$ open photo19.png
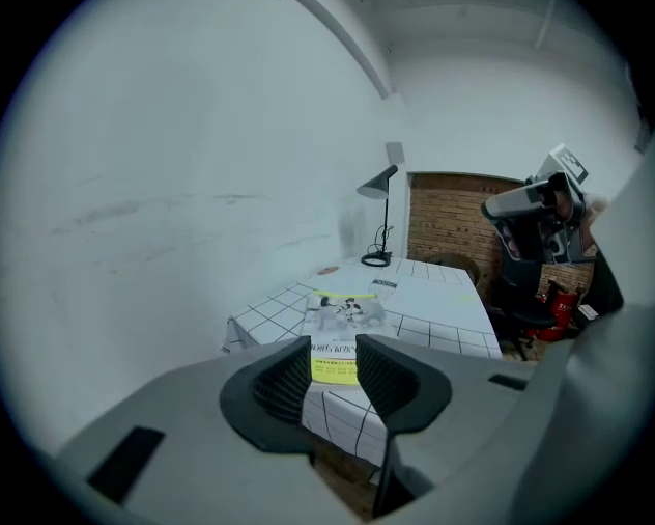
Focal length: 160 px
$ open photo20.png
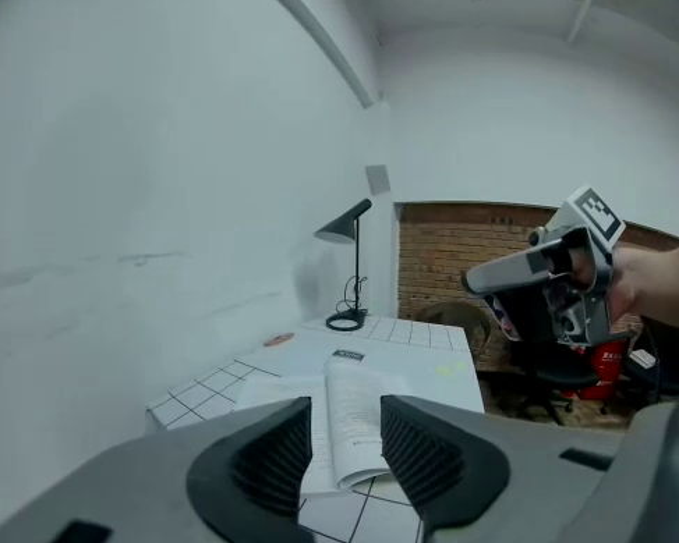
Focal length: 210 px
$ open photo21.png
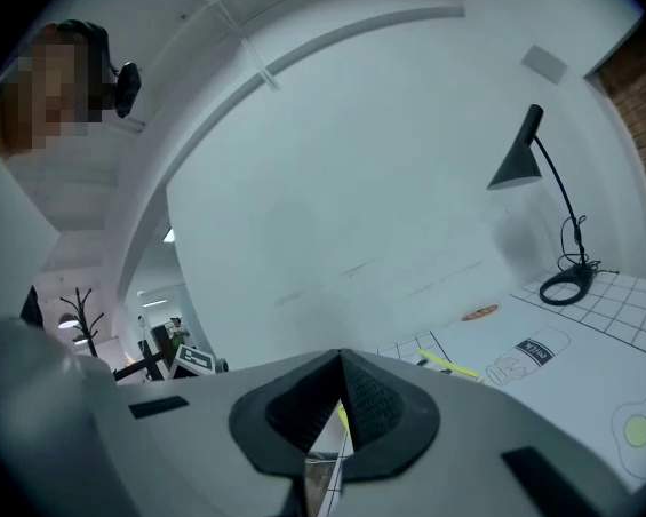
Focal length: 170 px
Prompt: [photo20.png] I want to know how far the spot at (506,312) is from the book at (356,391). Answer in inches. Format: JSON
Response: {"value_in": 11.0}

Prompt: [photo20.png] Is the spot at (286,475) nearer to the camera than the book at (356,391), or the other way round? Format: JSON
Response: {"value": "spot at (286,475)"}

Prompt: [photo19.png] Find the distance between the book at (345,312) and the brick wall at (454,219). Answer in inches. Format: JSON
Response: {"value_in": 63.1}

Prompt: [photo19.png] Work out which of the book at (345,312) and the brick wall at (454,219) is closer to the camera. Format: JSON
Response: {"value": "book"}

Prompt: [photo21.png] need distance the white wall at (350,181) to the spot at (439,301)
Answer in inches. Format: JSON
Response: {"value_in": 20.2}

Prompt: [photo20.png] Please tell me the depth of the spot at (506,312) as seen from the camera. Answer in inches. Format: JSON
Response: {"value_in": 7.0}

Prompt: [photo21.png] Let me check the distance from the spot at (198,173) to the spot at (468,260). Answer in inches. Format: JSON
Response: {"value_in": 54.8}

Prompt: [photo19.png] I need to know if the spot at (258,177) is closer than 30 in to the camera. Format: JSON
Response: {"value": true}

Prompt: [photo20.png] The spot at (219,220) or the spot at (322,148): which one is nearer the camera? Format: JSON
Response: {"value": "spot at (219,220)"}

